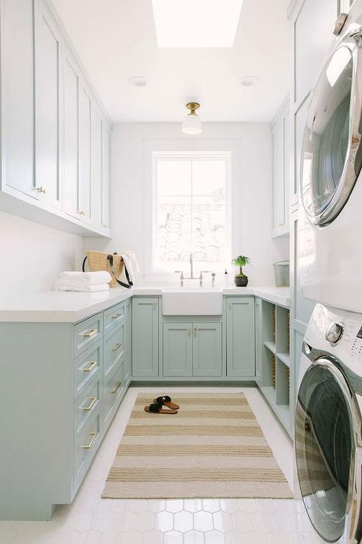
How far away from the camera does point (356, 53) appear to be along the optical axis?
741 mm

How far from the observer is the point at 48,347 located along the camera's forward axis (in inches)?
58.9

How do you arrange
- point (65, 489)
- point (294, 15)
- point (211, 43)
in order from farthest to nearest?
1. point (211, 43)
2. point (294, 15)
3. point (65, 489)

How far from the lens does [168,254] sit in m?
3.84

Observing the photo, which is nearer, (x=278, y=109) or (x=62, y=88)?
(x=62, y=88)

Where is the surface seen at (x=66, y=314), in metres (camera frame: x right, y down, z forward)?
(-0.47, 0.17, 1.48)

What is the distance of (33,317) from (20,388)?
299 millimetres

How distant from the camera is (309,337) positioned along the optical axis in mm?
983

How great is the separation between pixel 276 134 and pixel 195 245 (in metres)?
1.35

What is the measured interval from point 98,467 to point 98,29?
99.2 inches

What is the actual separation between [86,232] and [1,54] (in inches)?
77.1

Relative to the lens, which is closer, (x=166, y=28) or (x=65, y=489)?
(x=65, y=489)

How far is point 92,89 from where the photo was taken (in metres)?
2.88

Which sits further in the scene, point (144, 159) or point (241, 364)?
point (144, 159)

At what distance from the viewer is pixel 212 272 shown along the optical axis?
3.65 m

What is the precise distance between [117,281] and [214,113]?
1.84m

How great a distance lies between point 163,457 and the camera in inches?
79.0

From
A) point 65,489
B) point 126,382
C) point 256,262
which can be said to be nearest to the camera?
point 65,489

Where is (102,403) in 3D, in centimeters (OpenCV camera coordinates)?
(-44, 74, 206)

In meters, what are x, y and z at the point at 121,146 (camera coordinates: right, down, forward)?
(-0.62, -1.29, 3.74)

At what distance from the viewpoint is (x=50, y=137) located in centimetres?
201

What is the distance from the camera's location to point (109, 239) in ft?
12.4

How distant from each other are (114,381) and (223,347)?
1.11 m
